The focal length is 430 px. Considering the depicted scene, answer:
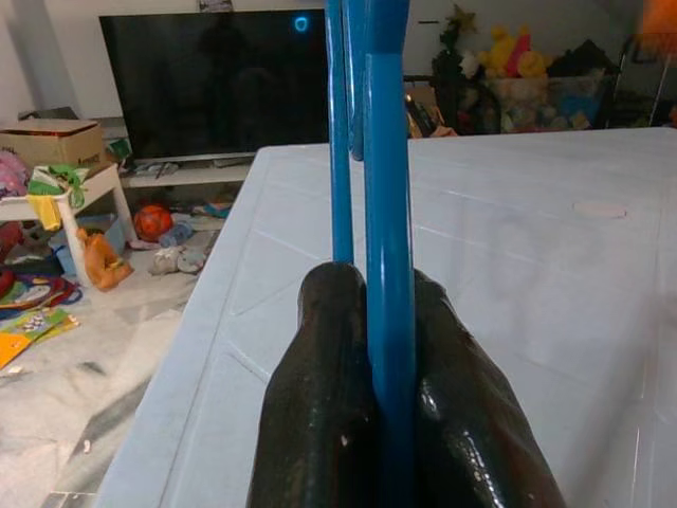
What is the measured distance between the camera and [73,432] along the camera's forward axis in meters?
1.09

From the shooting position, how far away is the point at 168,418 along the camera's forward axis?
198mm

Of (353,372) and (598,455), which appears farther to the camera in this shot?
(598,455)

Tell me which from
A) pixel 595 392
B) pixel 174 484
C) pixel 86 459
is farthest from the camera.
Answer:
pixel 86 459

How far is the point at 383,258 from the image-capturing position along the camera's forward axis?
0.07m

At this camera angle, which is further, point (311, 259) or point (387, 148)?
point (311, 259)

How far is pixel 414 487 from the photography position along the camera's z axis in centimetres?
6.1

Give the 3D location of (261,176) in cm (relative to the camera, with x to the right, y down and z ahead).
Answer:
(-10.8, -9.8, 57.1)

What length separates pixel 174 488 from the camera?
0.17 meters

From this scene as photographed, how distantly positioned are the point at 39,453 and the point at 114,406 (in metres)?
0.18

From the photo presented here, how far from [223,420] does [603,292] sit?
0.824 ft

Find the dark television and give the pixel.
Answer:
(213,85)

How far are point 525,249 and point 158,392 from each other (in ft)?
0.93

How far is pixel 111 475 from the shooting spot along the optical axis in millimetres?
172

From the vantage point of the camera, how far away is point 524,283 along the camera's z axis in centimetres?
30.4

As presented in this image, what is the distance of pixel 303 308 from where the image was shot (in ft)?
0.26

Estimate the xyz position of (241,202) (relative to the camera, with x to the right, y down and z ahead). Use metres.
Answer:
(-0.110, -0.052, 0.471)

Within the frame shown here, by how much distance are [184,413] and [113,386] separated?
48.22 inches
